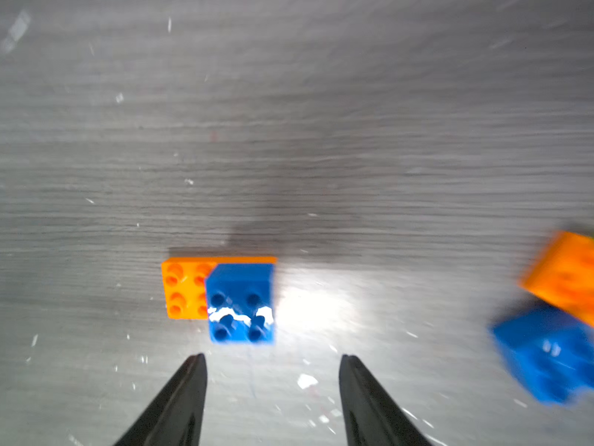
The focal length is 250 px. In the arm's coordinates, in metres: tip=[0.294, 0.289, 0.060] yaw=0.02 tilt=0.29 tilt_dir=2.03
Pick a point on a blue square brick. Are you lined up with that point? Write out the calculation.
Blue square brick: pixel (241, 304)
Spot straight below the gripper: (295, 301)
Offset right in the picture: about -0.022 m
Offset up in the picture: about 0.012 m
Picture right, in the arm's axes = (cos(yaw), sin(yaw)) = (cos(0.02), sin(0.02)) = (1.000, 0.020)
Picture up, in the arm's axes = (-sin(yaw), cos(yaw)) = (-0.020, 1.000)
Move = offset right * picture right + offset up * picture up = -0.022 * (1.000, 0.020) + 0.012 * (-0.020, 1.000) = (-0.022, 0.012) m
New position = tip + move = (0.294, 0.289) + (-0.022, 0.012) = (0.272, 0.301) m
Distance to move = sqrt((-0.022)^2 + 0.012^2) = 0.025 m
Lined up (within 0.02 m)? 0.025 >= 0.02, so no
